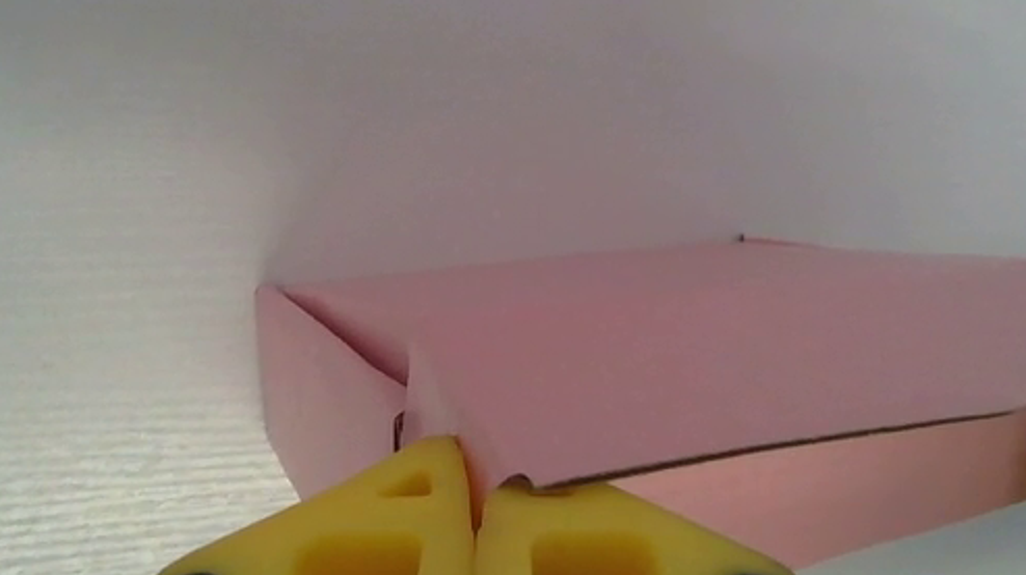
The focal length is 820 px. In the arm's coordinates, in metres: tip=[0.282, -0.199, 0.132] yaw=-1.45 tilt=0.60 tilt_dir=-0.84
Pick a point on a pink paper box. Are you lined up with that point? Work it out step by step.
Pink paper box: pixel (823, 403)
Spot straight below the gripper: (383, 395)
Gap right in the picture ≈ 0.046 m
Gap up in the picture ≈ 0.004 m
Picture right, in the arm's axes = (cos(yaw), sin(yaw)) = (cos(-1.45), sin(-1.45)) = (0.121, -0.993)
Picture up, in the arm's axes = (-sin(yaw), cos(yaw)) = (0.993, 0.121)
Move = gap right * picture right + gap up * picture up = 0.046 * (0.121, -0.993) + 0.004 * (0.993, 0.121) = (0.010, -0.045) m
Target = tip + move = (0.282, -0.199) + (0.010, -0.045) = (0.292, -0.244) m
Distance to move = sqrt(0.010^2 + (-0.045)^2) = 0.046 m
Lined up (within 0.02 m)? 0.046 >= 0.02, so no
